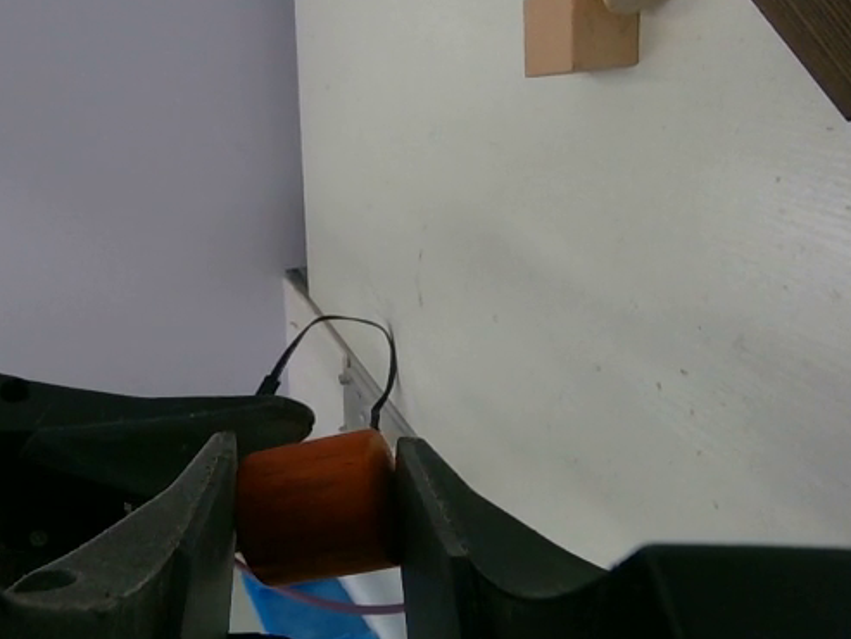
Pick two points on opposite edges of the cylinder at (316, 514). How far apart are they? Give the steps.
Actual size ~ 2.6 cm
Endpoints: (306, 443), (326, 577)
Apparent size = sqrt((326 - 306)**2 + (577 - 443)**2) = 135 px
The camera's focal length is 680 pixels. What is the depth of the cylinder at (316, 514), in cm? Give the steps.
Depth = focal length * actual size / apparent size = 680 * 2.6 / 135 = 13.1 cm
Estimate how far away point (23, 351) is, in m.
0.704
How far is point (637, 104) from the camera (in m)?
0.246
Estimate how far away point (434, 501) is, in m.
0.101
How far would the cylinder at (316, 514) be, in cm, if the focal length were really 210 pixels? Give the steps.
Depth = focal length * actual size / apparent size = 210 * 2.6 / 135 = 4.0 cm
